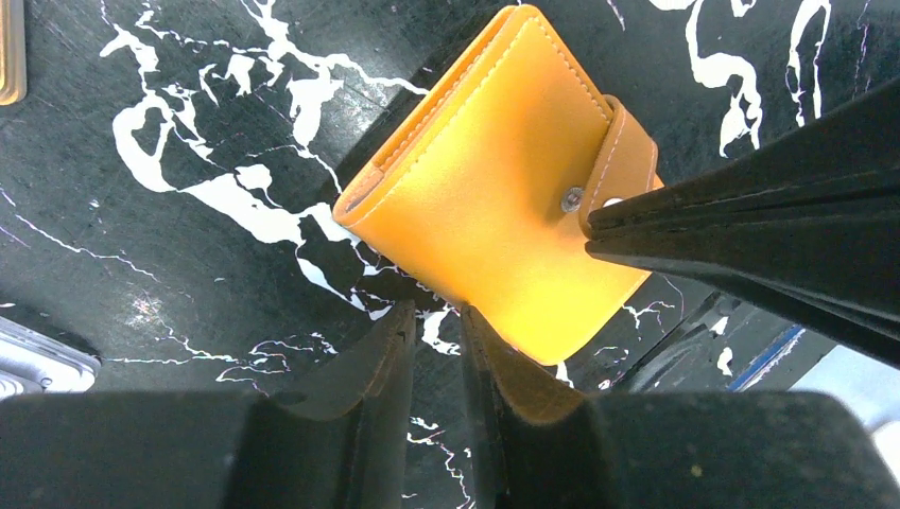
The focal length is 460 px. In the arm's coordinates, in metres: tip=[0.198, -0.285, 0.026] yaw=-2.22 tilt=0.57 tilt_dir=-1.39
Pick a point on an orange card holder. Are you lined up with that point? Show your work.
Orange card holder: at (520, 148)
Going straight down, the gripper lands at: (423, 299)
Offset right in the picture ≈ 0.022 m
Offset up in the picture ≈ 0.053 m
Picture right, in the arm's axes = (cos(yaw), sin(yaw)) = (cos(-2.22), sin(-2.22)) = (-0.605, -0.797)
Picture up, in the arm's axes = (-sin(yaw), cos(yaw)) = (0.797, -0.605)
Move = offset right · picture right + offset up · picture up = 0.022 · (-0.605, -0.797) + 0.053 · (0.797, -0.605) = (0.029, -0.050) m
Goal = tip + move = (0.198, -0.285) + (0.029, -0.050) = (0.227, -0.335) m
Length of the move = √(0.029² + (-0.050)²) = 0.058 m
Lined up (within 0.02 m)? 0.058 ≥ 0.02, so no
